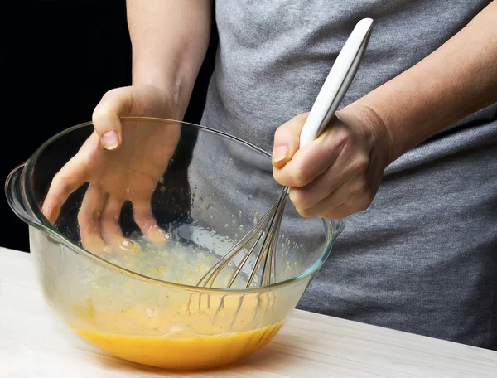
Of the glass mixing bowl and the white whisk handle, the one in front from the camera's view is the white whisk handle.
From the viewpoint of this photo, point (281, 94) is 106 cm away.
The camera is separated from point (393, 282) by 107 cm.
From the viewpoint of this photo, point (373, 296) is 108 cm away.
The real-world distance between the glass mixing bowl located at (165, 268) and the white whisk handle located at (336, 81) is approximately 24 cm.
Point (373, 256) has a depth from the camera of 107 cm.
